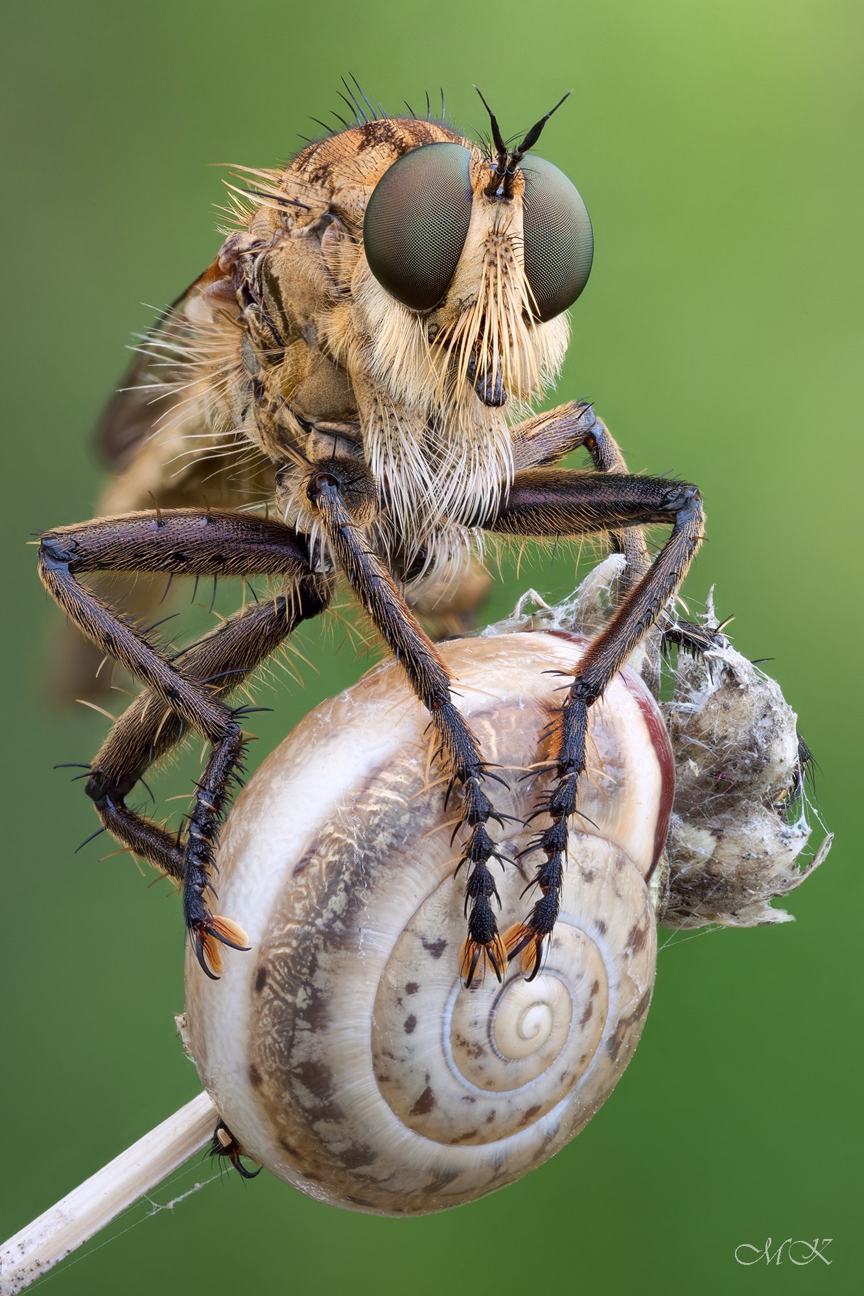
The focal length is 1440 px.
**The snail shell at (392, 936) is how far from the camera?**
about 2.1 cm

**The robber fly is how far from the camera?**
about 2.7 cm

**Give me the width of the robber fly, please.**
about 1.1 cm

